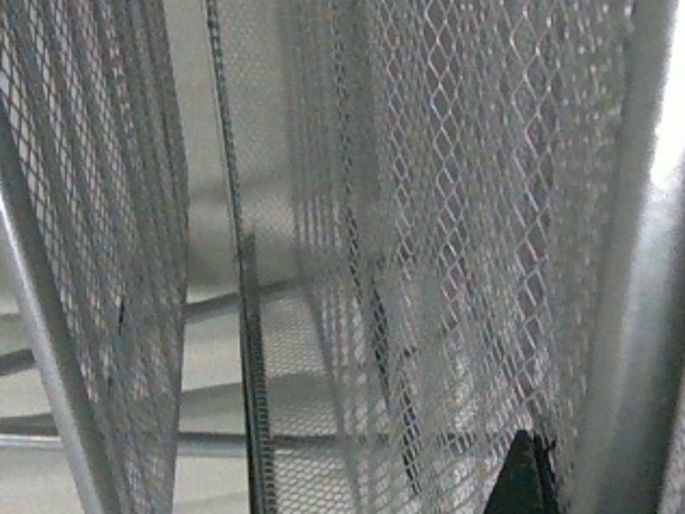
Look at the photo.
Depth to the spot at pixel x=29, y=182, please. -> 5.4 in
Give the depth of the spot at pixel x=623, y=471 relative to the camera. -> 2.6 in
farther from camera: the spot at pixel x=619, y=407 than the spot at pixel x=29, y=249? Answer yes or no. -> No
Measure the spot at pixel x=29, y=249 to the spot at pixel x=610, y=348, straight line. -> 3.7 in
What depth would a depth sensor at the camera report for the spot at pixel x=616, y=260? -> 2.5 in
